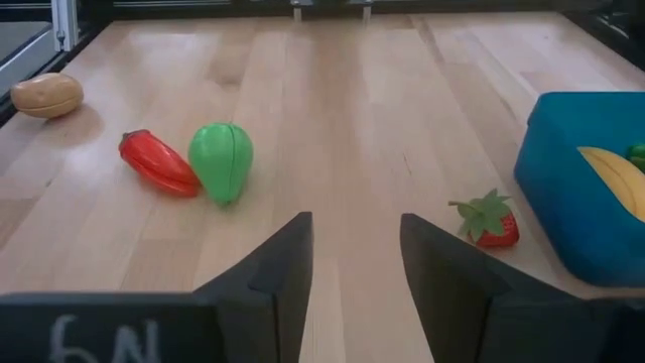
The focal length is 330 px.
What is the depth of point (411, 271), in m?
0.094
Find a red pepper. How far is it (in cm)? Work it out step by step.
Position in the image: (156, 162)
Opposite edges: (147, 182), (172, 149)
Apparent span = √((172 − 147)² + (182 − 149)²) = 41 px
Real span ≈ 3.3 cm
Depth = focal length × real span ÷ apparent span = 330 × 3.3 ÷ 41 = 26.6 cm
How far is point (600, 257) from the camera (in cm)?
19.0
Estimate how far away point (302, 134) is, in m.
0.317
